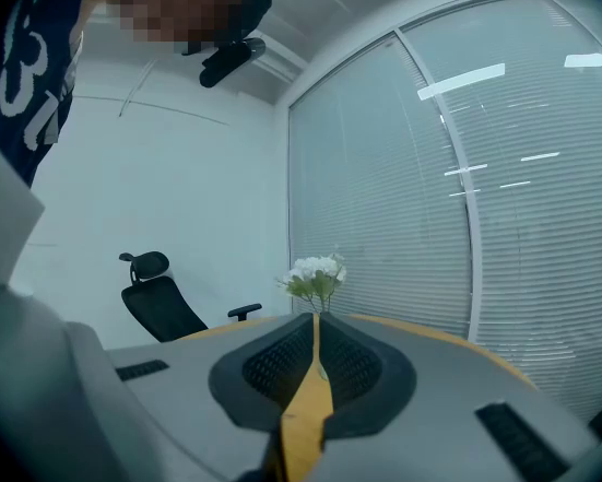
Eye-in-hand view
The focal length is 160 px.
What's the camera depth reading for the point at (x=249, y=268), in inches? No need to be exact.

50

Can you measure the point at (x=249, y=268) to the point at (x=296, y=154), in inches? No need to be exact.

38

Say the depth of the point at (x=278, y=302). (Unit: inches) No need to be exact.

53

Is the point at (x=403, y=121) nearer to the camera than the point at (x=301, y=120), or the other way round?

point at (x=403, y=121)

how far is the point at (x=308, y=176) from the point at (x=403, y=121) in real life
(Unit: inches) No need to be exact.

26

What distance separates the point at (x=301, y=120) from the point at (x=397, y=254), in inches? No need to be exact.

48

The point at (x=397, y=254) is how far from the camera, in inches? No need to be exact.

25

